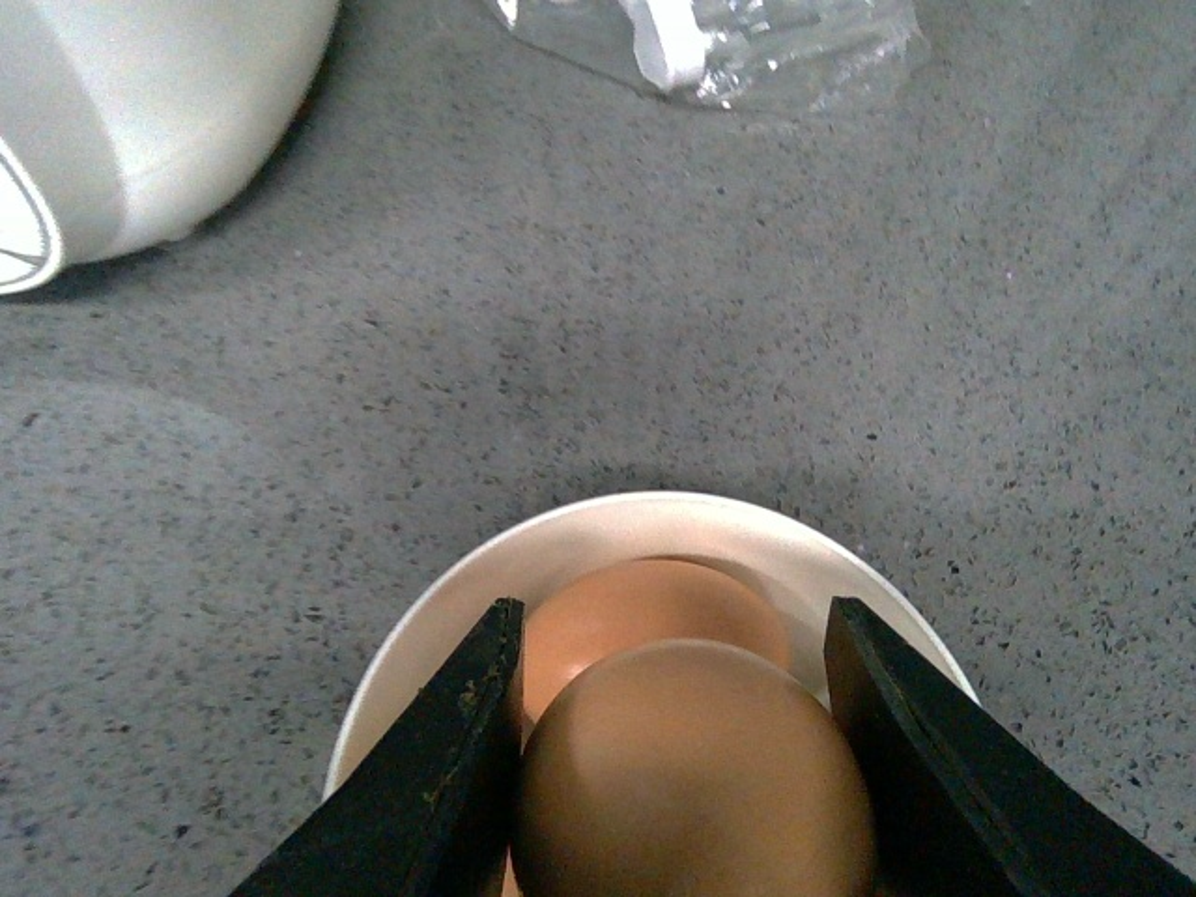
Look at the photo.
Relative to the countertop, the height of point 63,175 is 5.8 centimeters.
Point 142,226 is 2.7 centimeters above the countertop.
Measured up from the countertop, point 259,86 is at 4.2 centimeters.
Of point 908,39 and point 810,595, point 810,595 is higher.
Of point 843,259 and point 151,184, point 151,184 is higher.
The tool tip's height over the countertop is 8.6 centimeters.
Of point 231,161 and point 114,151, point 114,151 is higher.
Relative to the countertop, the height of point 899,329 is 0.0 centimeters.
